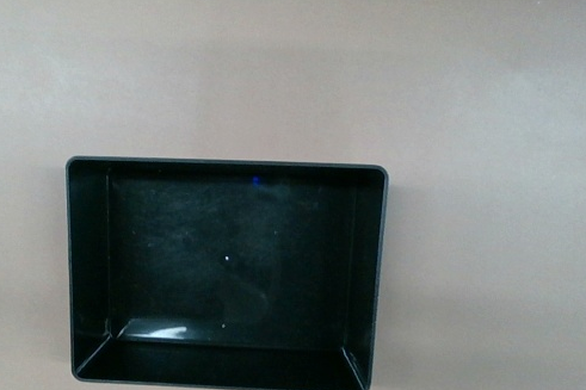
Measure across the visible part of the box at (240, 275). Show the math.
True size: about 32.6 cm
Endpoints: (70, 270), (377, 280)
Size in pixels = sqrt((377 - 70)^2 + (280 - 270)^2) = 307 px
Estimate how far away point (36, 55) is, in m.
0.55
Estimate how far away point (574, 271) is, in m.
0.55
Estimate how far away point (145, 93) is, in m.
0.55
